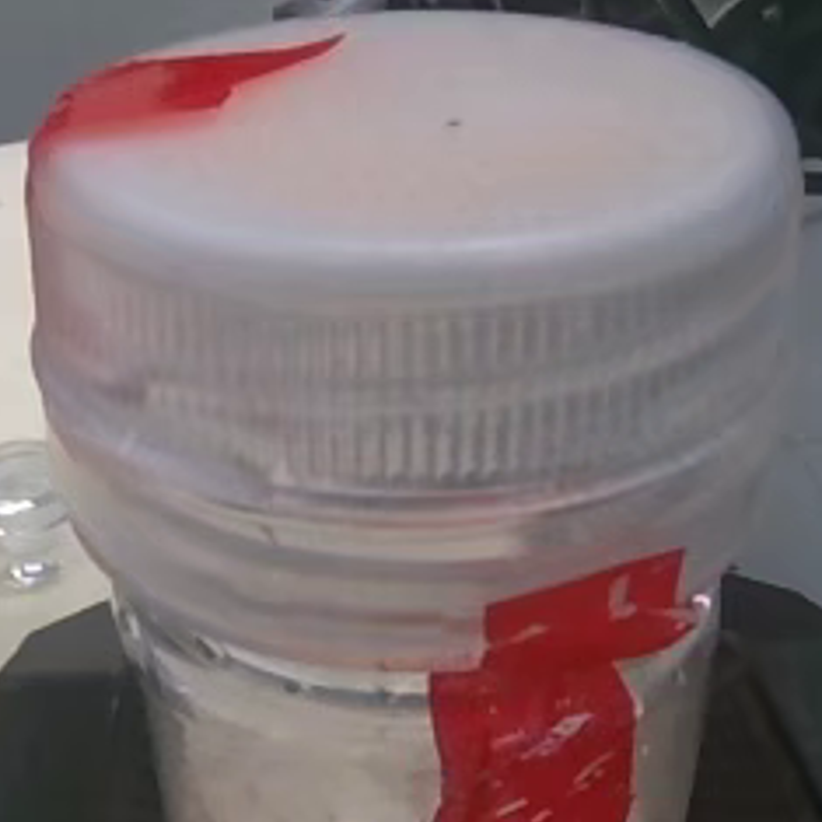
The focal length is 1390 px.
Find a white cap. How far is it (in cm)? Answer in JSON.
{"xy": [407, 341], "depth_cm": 5.7}
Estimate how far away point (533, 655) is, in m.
0.063
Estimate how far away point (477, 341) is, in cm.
5.6
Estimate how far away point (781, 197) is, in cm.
6.2
